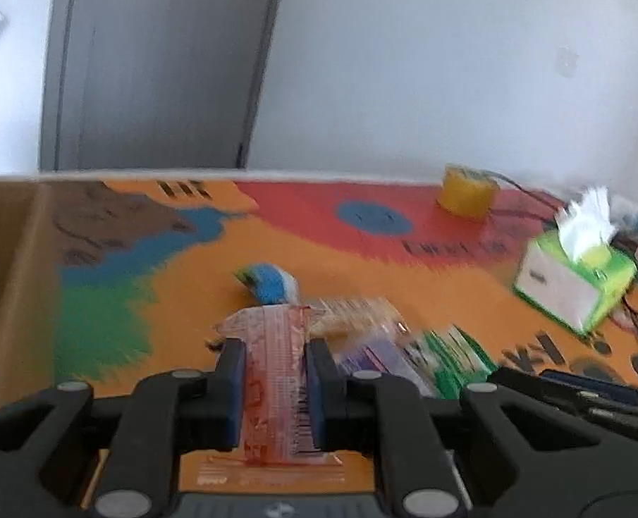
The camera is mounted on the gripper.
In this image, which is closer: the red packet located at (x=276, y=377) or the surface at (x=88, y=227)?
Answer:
The red packet located at (x=276, y=377).
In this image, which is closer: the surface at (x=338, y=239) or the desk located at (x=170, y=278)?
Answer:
The desk located at (x=170, y=278).
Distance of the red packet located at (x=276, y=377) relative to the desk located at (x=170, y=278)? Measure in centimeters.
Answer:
28.9 centimeters.
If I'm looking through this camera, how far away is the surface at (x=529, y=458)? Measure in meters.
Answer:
0.072 meters.
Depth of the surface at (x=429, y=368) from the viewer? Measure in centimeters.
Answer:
34.6 centimeters.
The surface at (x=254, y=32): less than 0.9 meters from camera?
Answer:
Nope.
